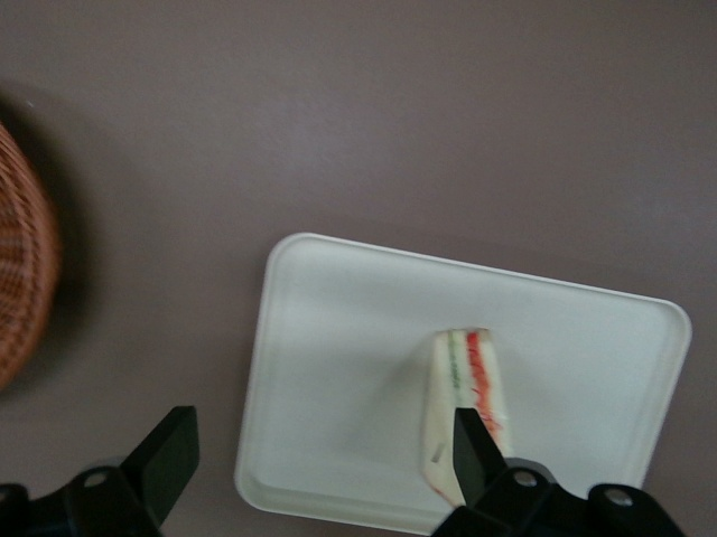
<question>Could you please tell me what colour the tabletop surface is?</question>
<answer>The tabletop surface is greyish-brown.</answer>
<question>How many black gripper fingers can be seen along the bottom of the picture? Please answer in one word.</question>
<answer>Two</answer>
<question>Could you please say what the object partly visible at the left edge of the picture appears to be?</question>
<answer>A woven wicker basket</answer>
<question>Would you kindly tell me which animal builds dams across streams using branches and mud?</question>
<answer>The beaver</answer>
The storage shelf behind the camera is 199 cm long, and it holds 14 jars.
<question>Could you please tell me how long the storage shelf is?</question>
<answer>199 cm</answer>
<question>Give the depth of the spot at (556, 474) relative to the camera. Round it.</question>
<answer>41 centimeters</answer>
